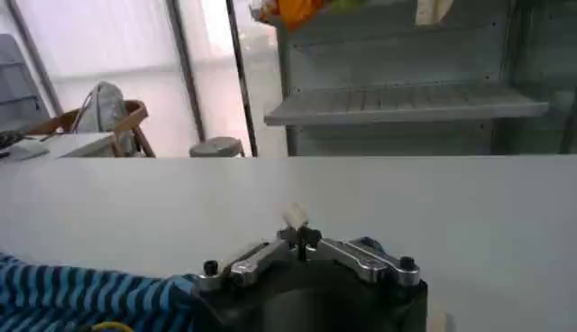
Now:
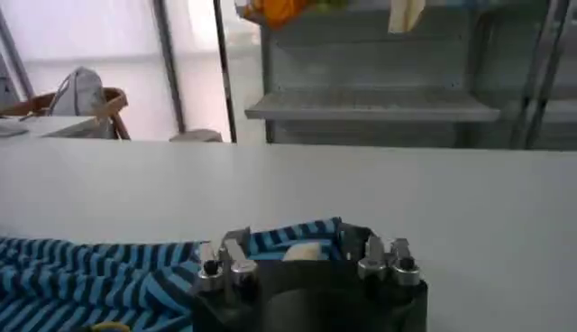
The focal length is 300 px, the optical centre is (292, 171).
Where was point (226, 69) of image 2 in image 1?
[243, 75]
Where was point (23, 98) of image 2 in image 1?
[52, 114]
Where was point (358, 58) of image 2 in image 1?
[381, 54]
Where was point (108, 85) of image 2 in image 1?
[130, 97]
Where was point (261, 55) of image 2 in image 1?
[278, 58]
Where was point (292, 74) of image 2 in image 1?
[311, 76]
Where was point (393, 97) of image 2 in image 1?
[422, 95]
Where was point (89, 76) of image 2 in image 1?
[111, 90]
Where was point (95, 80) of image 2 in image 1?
[116, 94]
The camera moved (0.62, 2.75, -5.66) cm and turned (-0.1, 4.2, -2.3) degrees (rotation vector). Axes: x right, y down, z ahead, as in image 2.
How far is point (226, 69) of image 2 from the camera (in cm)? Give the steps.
Same point in image 1: (243, 75)
Lens distortion: small
Corrected for the turn = (243, 75) rotated by (0.1, -4.2, 2.3) degrees = (224, 71)
Shift in x = 224 − 226 = -2 px, too small to triangulate
Estimated depth ≈ 101.8 cm
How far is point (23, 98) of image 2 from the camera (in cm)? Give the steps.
Same point in image 1: (52, 114)
Lens distortion: small
Corrected for the turn = (52, 114) rotated by (0.1, -4.2, 2.3) degrees = (16, 99)
Shift in x = 16 − 23 = -7 px, too small to triangulate
Estimated depth ≈ 211.8 cm
